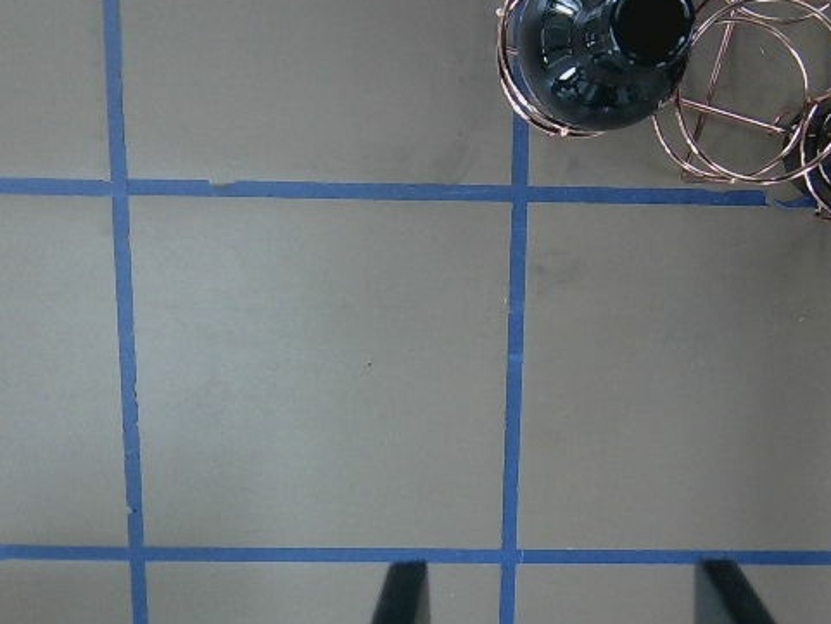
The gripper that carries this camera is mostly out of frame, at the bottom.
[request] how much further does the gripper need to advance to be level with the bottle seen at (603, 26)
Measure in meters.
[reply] 0.097 meters
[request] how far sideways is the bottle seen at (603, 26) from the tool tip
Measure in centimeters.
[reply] right by 1.9 centimeters
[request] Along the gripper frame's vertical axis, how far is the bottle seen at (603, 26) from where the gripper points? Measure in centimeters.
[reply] up by 13.2 centimeters
